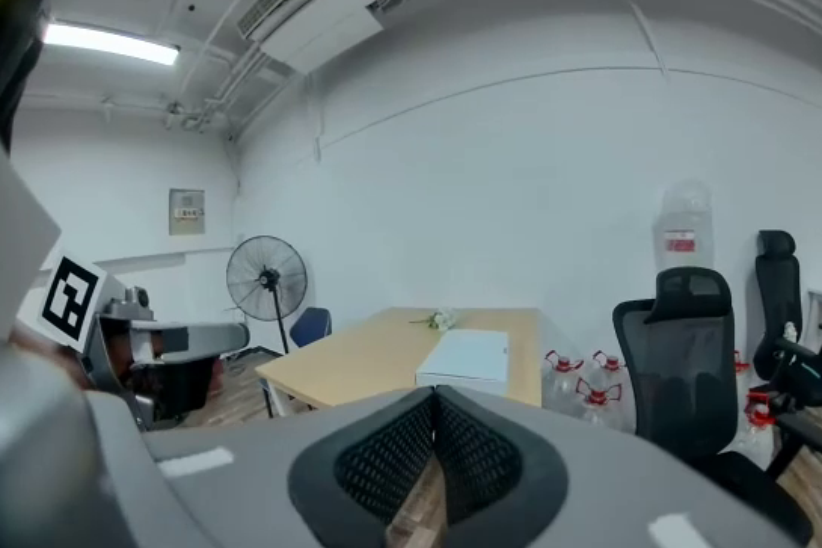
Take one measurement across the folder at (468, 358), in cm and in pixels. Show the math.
Actual size ≈ 23.3 cm
Opposite edges: (428, 354), (508, 363)
Size in pixels = √((508 − 428)² + (363 − 354)²) = 81 px
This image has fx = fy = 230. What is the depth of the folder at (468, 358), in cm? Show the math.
Distance from the camera = focal length × actual size ÷ size in pixels = 230 × 23.3 ÷ 81 = 66.2 cm
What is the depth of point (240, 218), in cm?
243.3
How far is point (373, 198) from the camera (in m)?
1.55
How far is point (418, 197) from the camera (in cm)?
141.3
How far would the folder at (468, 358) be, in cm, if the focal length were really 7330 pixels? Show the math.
Distance from the camera = focal length × actual size ÷ size in pixels = 7330 × 23.3 ÷ 81 = 2108.5 cm
